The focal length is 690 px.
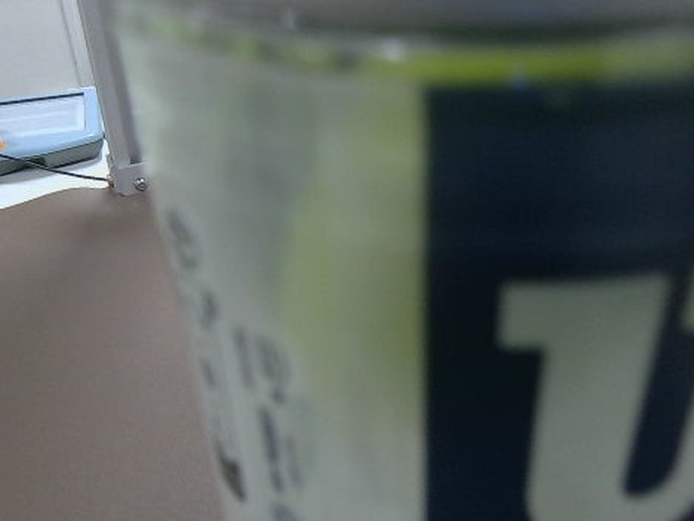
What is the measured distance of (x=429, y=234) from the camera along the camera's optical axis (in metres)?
0.114

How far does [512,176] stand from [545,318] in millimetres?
25

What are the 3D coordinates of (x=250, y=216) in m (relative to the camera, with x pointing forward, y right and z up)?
(0.133, -0.018, 0.008)

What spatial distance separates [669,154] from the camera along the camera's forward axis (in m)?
0.124

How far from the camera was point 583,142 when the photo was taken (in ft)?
0.378

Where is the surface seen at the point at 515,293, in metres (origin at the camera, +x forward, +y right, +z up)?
(0.114, 0.028, -0.006)

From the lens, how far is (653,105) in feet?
0.398

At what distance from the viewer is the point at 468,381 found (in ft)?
0.381

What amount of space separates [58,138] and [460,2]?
807 millimetres

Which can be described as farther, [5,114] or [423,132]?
[5,114]

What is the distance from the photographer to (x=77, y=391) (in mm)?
333

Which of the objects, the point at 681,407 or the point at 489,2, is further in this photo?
the point at 681,407

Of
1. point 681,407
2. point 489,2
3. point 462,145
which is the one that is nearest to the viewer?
point 462,145

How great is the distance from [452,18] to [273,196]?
5.0cm

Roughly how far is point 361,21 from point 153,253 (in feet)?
1.088

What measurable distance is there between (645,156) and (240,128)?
0.077 metres

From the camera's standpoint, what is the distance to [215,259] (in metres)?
0.145

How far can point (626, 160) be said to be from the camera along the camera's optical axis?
0.118 m

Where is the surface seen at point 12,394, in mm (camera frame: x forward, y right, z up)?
(334, -158, -63)

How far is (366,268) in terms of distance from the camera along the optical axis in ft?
0.384

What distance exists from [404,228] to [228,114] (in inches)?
1.93

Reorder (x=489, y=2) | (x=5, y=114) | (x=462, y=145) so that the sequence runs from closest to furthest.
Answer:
1. (x=462, y=145)
2. (x=489, y=2)
3. (x=5, y=114)

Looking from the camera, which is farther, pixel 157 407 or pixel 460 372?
pixel 157 407
